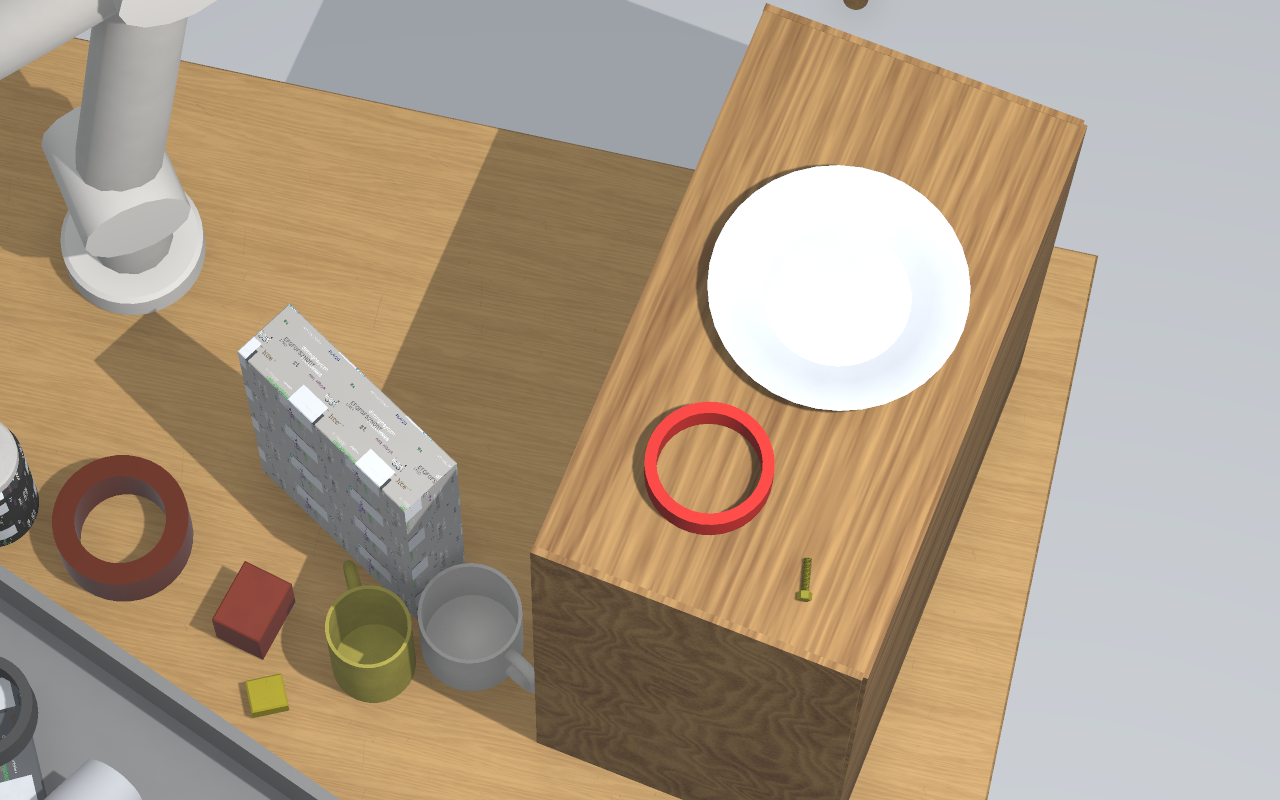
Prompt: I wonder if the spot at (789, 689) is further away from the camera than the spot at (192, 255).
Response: No.

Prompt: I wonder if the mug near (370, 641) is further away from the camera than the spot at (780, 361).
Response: Yes.

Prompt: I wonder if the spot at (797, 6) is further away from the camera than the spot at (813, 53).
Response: Yes.

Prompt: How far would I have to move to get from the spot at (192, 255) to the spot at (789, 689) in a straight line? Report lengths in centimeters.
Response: That's roughly 80 cm.

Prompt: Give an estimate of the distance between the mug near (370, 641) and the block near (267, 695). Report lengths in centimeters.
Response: Looks like 10 cm.

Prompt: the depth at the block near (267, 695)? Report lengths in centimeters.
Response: Roughly 355 cm from the viewpoint.

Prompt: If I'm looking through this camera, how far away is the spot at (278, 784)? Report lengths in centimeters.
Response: Estimated at 352 cm.

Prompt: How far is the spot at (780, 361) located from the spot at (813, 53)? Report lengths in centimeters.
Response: Looks like 25 cm.

